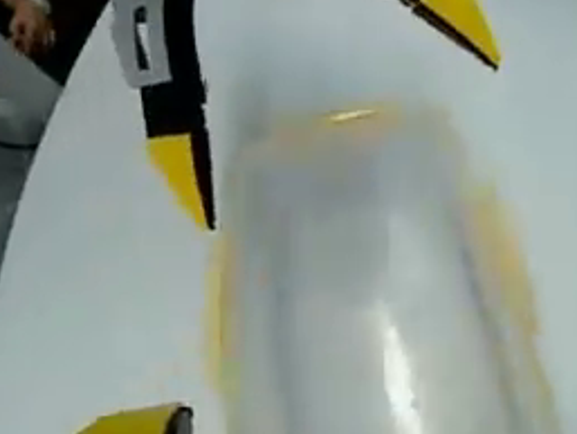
Q1. Which is nearer in depth, the surface at 394,88 or the surface at 52,405?
a: the surface at 394,88
b: the surface at 52,405
A1. b

Q2. For this image, determine the depth of the surface at 524,194.
a: 105.1cm
b: 24.7cm
c: 217.0cm
d: 50.9cm
A2. b

Q3. Estimate how far from the lens the surface at 459,109 is.
a: 19.6cm
b: 29.9cm
A3. b

Q4. The surface at 129,154 and the surface at 308,203: which one is nearer to the camera?
a: the surface at 308,203
b: the surface at 129,154
A4. a

Q5. What is the distance between the camera and the surface at 104,178?
a: 21.9cm
b: 36.2cm
A5. b

